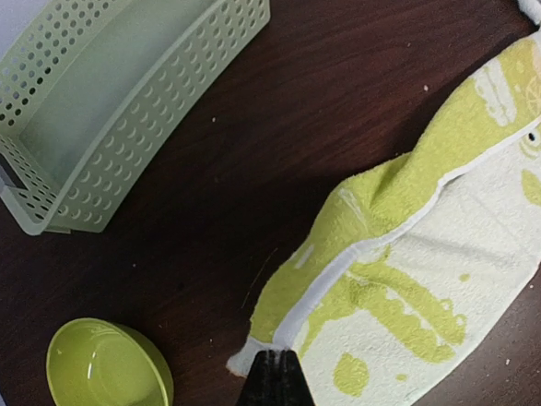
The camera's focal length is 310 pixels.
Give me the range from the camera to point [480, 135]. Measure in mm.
230 mm

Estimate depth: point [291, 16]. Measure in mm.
283 mm

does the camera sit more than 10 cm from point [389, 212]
yes

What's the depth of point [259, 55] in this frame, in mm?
275 mm

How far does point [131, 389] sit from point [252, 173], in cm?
21.5 cm

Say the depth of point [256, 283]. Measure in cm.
23.4 cm

